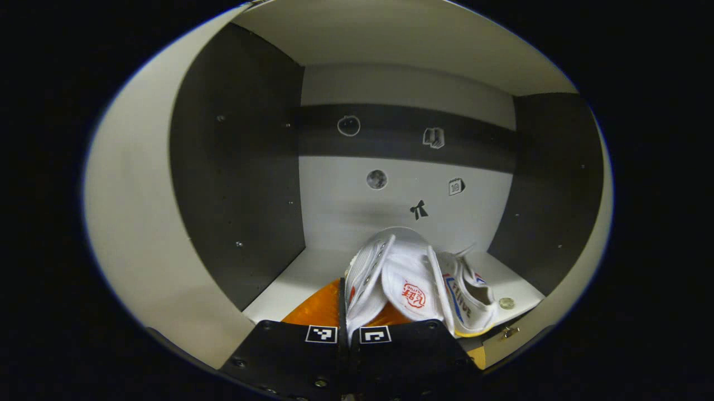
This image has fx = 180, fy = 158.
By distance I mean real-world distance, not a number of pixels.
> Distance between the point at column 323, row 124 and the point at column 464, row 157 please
Around 26.9cm.
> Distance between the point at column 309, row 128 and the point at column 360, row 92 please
Around 11.7cm.
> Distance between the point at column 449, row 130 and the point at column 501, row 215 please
Around 26.3cm.
